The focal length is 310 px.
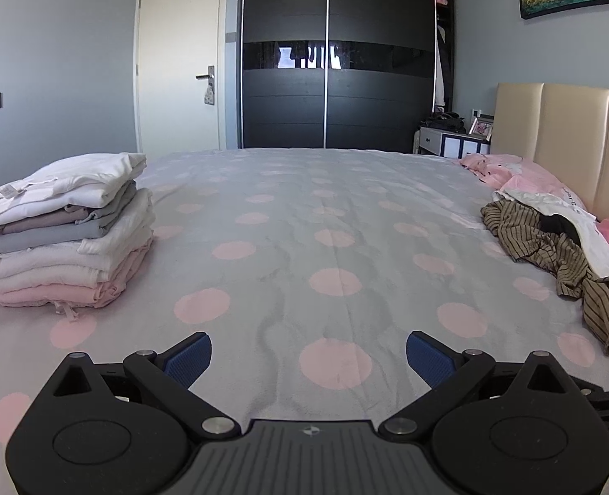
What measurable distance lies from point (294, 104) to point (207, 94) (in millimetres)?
756

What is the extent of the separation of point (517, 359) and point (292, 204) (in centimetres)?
60.4

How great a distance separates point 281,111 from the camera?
8.066 feet

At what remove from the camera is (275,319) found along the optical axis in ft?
1.197

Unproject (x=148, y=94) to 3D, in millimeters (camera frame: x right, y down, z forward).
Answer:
(-1408, -1398, 2328)

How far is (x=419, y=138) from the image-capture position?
2192 millimetres

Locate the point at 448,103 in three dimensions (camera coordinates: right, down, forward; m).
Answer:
(1.256, -1.282, 2.322)

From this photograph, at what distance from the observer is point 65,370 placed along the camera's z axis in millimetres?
70

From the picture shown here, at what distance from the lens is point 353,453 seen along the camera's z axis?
0.167ft

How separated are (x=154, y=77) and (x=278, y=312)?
2803 millimetres

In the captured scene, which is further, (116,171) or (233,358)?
(116,171)

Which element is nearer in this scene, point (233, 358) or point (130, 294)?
point (233, 358)

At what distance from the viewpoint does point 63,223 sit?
319 mm

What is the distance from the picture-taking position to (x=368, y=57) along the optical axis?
2209mm

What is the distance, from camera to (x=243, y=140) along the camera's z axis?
8.461 ft

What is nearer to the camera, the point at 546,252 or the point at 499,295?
the point at 499,295

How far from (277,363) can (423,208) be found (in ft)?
2.055

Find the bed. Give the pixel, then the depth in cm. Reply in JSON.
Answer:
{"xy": [333, 215], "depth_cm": 69.5}
